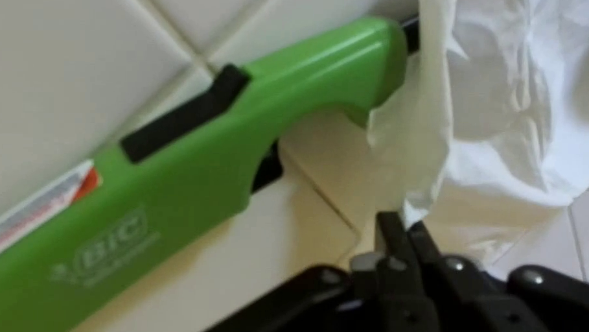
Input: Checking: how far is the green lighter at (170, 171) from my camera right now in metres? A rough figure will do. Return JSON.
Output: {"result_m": 0.13}
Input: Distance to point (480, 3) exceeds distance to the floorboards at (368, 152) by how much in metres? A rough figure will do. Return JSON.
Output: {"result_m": null}
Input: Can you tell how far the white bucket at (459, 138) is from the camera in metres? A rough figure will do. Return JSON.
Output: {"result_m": null}
